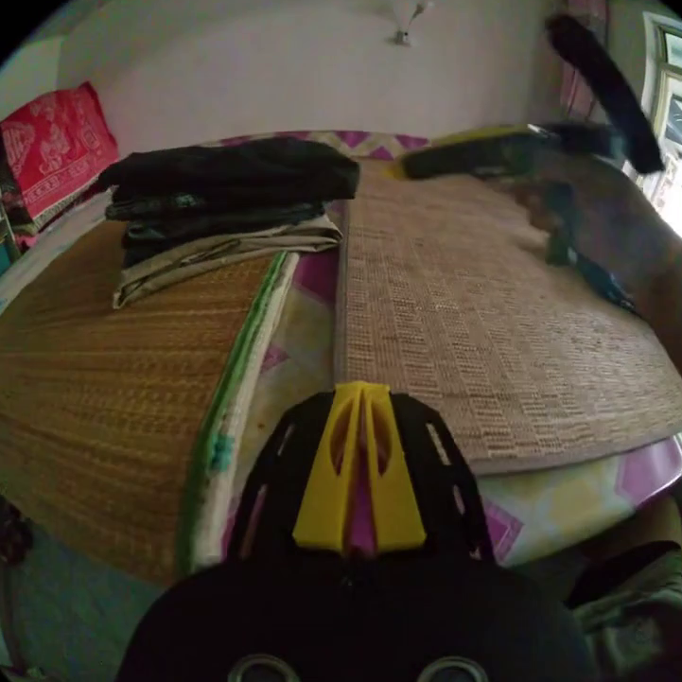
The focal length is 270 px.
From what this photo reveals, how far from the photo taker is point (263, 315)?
31.9 centimetres

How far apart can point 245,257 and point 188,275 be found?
9.2 cm

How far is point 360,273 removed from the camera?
40.0cm

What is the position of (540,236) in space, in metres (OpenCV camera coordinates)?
(0.632, -0.366, 0.693)

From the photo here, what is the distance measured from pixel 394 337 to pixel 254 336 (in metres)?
0.157

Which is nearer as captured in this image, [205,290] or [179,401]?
[179,401]

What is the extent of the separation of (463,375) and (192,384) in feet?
0.909

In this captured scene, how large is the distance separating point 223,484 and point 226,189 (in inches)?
15.20

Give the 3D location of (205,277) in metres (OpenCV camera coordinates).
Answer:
(-0.205, -0.100, 0.380)

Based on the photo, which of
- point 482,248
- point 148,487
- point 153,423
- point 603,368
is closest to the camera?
point 148,487

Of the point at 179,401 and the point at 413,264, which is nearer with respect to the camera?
the point at 179,401

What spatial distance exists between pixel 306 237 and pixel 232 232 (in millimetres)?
124

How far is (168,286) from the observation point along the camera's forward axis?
0.365 meters

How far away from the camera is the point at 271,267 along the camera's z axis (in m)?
0.389

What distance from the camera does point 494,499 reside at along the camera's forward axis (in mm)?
176

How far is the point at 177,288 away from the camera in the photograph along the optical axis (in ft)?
1.185

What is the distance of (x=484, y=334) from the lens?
31.8 centimetres

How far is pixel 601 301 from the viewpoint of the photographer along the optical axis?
1.443ft

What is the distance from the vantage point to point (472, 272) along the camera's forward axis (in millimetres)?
438

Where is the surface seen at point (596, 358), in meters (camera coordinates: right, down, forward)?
(0.400, 0.012, 0.300)

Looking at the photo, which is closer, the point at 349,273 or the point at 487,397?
the point at 487,397

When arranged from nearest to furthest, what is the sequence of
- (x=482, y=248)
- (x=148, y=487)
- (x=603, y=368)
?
(x=148, y=487), (x=603, y=368), (x=482, y=248)

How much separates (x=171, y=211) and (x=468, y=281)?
18.97 inches
